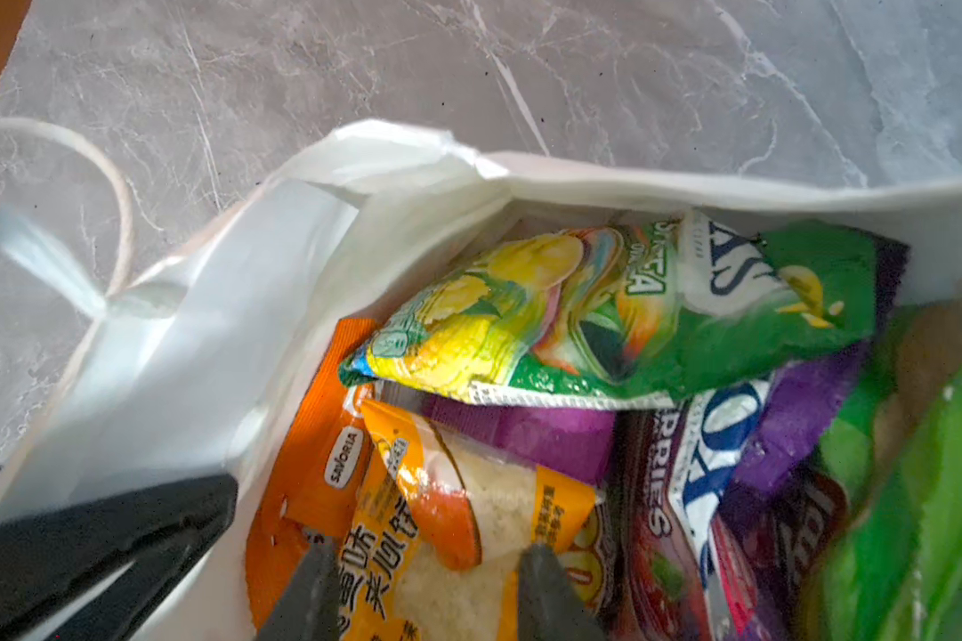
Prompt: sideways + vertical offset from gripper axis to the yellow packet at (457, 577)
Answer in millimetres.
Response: 12 millimetres to the right, then 89 millimetres down.

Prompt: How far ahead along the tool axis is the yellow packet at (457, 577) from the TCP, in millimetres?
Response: Roughly 62 millimetres.

